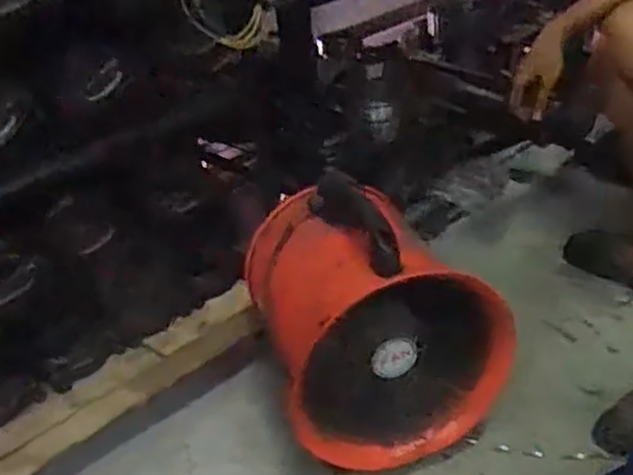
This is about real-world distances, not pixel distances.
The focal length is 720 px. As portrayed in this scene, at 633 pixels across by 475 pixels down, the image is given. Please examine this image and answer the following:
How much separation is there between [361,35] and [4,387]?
3.188ft

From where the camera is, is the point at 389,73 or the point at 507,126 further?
the point at 507,126

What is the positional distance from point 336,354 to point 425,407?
0.151 metres

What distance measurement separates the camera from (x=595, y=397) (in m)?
1.066

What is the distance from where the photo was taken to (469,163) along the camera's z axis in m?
1.607

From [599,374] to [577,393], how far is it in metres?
0.057

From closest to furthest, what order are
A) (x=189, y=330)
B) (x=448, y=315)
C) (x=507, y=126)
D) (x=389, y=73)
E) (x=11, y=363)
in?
(x=448, y=315), (x=11, y=363), (x=189, y=330), (x=389, y=73), (x=507, y=126)

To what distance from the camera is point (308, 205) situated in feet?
3.305

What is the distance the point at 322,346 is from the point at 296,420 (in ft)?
0.352

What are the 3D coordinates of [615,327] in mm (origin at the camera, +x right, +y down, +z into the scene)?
(505, 153, 1193)

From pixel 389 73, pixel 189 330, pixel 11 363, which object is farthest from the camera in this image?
pixel 389 73

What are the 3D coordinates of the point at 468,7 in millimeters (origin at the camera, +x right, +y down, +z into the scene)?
(342, -508, 1663)

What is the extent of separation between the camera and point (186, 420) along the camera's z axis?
112.1 centimetres

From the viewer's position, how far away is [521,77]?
1231mm

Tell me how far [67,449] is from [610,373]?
83.2cm

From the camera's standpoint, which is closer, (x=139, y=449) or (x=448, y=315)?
(x=448, y=315)

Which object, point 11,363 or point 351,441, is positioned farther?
point 11,363

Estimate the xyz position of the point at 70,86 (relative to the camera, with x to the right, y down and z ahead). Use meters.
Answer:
(-0.317, -0.191, 0.960)

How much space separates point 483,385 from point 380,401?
0.141 meters

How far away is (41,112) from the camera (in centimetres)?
93.8

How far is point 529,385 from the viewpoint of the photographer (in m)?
1.114

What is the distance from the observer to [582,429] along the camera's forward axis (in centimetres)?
101.6

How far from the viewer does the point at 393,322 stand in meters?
0.910
